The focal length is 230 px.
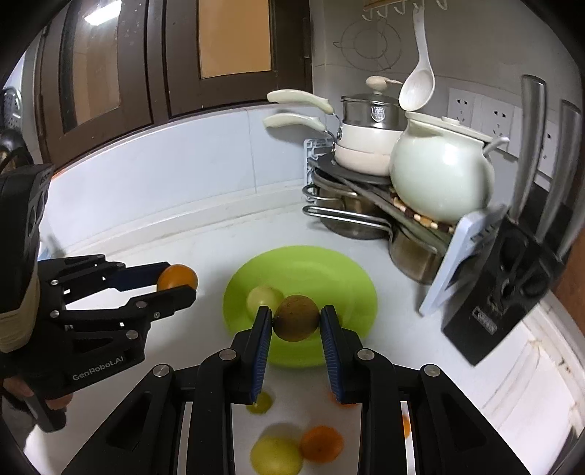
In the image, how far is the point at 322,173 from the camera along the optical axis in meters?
0.436

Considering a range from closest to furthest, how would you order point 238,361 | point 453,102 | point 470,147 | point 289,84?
1. point 238,361
2. point 470,147
3. point 453,102
4. point 289,84

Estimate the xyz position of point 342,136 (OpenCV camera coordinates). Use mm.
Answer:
(87, -216, 381)

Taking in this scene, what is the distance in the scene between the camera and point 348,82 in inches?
15.86

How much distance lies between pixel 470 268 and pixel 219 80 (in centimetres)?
65.4

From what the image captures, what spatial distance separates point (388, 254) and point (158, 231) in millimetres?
518

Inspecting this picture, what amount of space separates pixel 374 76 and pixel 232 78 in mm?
319

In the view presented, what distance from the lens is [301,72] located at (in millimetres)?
441

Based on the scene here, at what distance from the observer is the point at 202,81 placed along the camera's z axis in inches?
14.81

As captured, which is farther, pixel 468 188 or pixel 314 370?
pixel 314 370

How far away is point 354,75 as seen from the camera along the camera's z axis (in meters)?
0.384

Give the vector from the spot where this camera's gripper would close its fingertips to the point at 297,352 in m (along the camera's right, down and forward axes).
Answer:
(0.001, 0.087, 0.124)

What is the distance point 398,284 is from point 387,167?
7.91 inches

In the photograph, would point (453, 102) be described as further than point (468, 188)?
Yes

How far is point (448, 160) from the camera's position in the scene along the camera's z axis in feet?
0.638

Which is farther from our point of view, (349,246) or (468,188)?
(349,246)

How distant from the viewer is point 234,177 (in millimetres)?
491

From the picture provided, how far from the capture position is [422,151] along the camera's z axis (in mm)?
215

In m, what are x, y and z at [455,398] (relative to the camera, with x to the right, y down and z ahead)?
(0.049, 0.046, 0.045)

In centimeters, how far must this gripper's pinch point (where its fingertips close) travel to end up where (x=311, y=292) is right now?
21.5

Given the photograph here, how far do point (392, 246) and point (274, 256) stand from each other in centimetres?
21.4

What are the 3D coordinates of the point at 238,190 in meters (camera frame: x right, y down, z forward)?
(-0.137, -0.145, 0.514)

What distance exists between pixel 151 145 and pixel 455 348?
2.171ft

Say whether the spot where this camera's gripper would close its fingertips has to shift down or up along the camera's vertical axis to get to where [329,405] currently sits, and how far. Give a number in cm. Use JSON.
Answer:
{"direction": "down", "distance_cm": 13.9}

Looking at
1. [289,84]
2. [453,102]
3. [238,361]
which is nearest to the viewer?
[238,361]

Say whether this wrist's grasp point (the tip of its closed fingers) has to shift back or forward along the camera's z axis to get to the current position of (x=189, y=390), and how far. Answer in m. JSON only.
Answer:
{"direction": "back", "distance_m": 0.071}

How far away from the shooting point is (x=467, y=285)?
32.9cm
